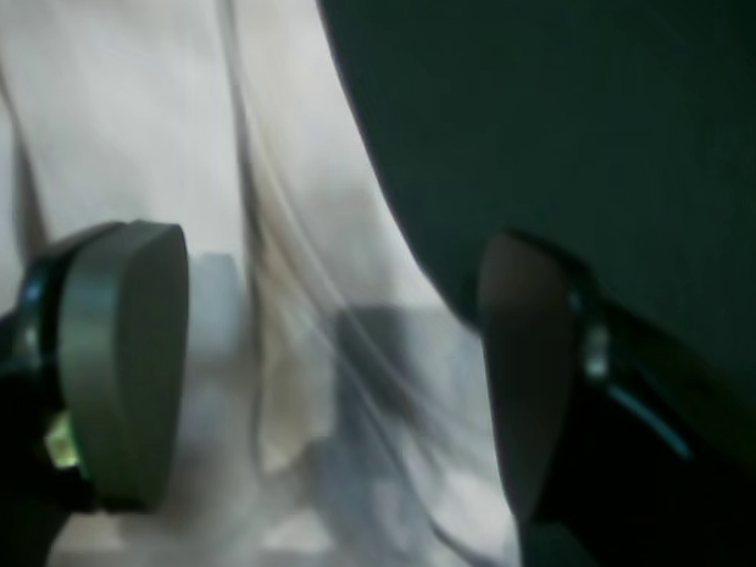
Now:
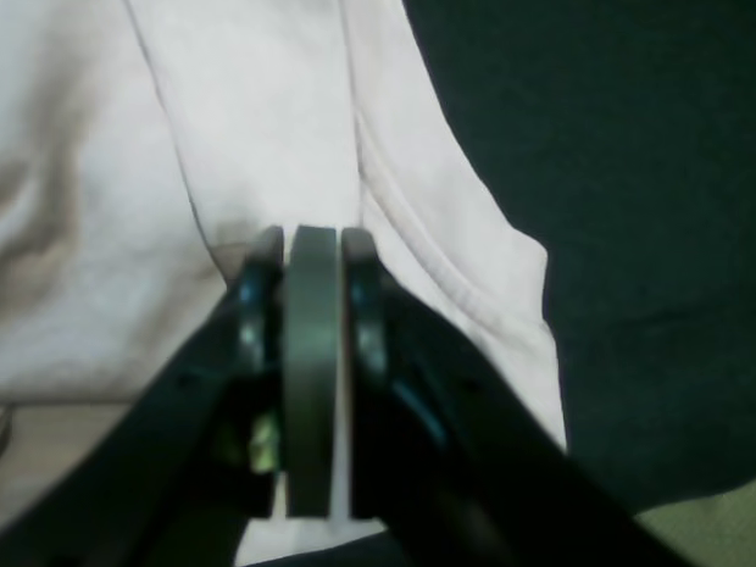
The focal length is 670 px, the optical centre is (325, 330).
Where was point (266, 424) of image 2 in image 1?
on the gripper
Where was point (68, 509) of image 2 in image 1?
on the gripper
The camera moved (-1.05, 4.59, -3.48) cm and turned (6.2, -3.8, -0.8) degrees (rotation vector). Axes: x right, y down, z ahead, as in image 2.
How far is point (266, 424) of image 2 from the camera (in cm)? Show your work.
Match in image 1: it moves with the camera, so can't triangulate
Estimated depth ~ 9.7 cm
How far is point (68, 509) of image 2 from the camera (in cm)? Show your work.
Match in image 1: it moves with the camera, so can't triangulate
Estimated depth ~ 6.4 cm
